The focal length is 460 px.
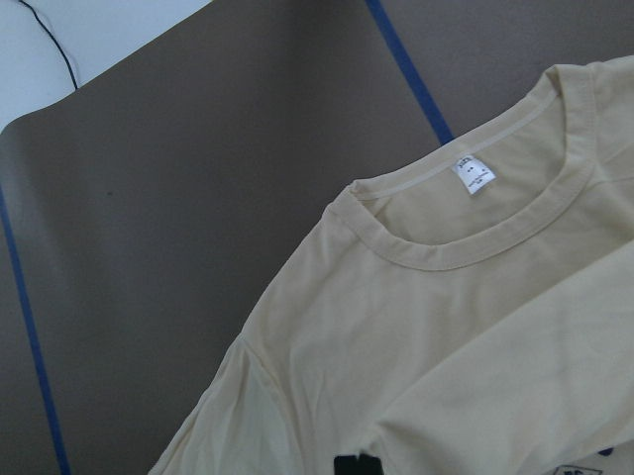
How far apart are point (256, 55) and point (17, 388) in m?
0.366

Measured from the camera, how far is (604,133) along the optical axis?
29.8 centimetres

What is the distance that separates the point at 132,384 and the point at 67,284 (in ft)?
0.368

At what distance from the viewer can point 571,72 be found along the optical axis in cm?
30.6

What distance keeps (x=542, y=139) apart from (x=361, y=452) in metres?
0.234

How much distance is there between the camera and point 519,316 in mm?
231

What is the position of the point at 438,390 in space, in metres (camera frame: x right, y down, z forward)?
(0.056, 0.073, 0.215)

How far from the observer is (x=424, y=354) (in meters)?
0.309

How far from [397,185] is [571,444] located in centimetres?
19.1

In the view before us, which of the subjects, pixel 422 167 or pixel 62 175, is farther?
pixel 62 175

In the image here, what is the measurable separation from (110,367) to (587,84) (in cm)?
42.1

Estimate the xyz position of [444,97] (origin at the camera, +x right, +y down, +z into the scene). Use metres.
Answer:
(0.092, -0.101, 0.334)

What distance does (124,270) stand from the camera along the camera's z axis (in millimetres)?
396

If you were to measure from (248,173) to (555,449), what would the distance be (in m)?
0.277

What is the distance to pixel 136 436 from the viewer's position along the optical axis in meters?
0.371

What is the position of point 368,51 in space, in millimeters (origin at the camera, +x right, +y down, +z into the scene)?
(39, -143, 357)

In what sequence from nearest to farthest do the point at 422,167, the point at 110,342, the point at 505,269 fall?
1. the point at 505,269
2. the point at 422,167
3. the point at 110,342

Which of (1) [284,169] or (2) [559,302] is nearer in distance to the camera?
(2) [559,302]

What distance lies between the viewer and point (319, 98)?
1.192ft

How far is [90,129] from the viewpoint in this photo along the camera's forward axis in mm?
429

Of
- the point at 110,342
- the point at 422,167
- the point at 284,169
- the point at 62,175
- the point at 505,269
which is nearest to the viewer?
the point at 505,269

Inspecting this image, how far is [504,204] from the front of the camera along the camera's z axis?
0.312 m

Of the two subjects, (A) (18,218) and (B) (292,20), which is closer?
(B) (292,20)
